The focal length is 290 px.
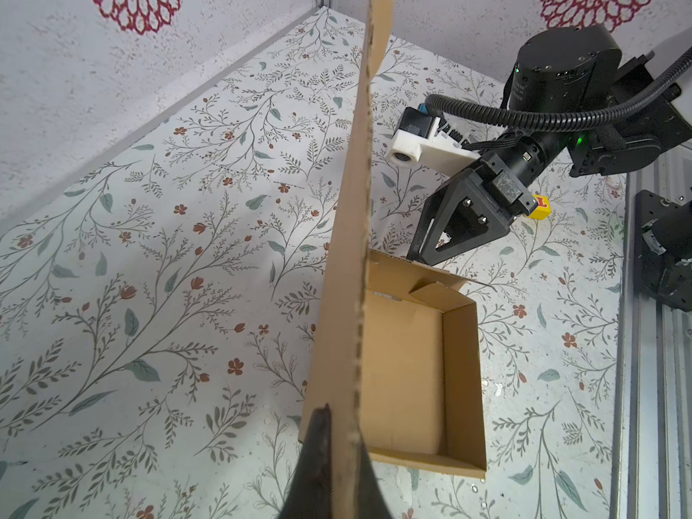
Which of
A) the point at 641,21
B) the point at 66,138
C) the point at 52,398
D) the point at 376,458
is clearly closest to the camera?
the point at 376,458

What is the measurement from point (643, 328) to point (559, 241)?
0.135 meters

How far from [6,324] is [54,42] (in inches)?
11.98

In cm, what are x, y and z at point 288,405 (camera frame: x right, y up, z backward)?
(-5.7, -13.5, -28.8)

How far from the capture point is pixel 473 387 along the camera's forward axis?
286 mm

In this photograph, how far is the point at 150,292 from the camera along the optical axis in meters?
0.320

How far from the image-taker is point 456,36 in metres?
0.657

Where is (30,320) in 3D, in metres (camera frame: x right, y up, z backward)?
(-0.327, -0.060, -0.291)

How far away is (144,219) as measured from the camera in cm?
35.8

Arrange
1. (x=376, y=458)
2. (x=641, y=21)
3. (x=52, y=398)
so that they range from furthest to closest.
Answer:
(x=641, y=21), (x=52, y=398), (x=376, y=458)

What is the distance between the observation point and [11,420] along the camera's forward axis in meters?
0.253

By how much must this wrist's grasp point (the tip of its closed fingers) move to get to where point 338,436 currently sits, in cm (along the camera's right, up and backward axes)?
(0.1, 0.7, 2.1)

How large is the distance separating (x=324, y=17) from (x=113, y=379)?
2.364 feet

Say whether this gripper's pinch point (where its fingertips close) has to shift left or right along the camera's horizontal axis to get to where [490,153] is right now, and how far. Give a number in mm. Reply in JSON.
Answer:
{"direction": "right", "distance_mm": 129}

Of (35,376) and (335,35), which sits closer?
(35,376)

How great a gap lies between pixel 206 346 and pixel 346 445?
277 millimetres

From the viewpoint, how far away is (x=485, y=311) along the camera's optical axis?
362 millimetres

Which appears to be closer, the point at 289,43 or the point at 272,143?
the point at 272,143

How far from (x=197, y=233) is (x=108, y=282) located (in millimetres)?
105

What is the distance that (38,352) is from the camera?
0.279m

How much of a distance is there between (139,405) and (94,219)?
0.741 feet

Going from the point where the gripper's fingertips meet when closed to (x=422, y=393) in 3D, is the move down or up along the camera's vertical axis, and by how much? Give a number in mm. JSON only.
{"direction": "down", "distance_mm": 82}

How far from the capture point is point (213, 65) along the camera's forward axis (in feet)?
1.725

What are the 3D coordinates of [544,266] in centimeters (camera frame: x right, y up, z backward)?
(27.2, -0.9, -40.7)

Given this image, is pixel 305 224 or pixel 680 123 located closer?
pixel 680 123

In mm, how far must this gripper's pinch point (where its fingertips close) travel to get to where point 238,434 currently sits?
227

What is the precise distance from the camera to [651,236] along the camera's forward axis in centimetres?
43.5
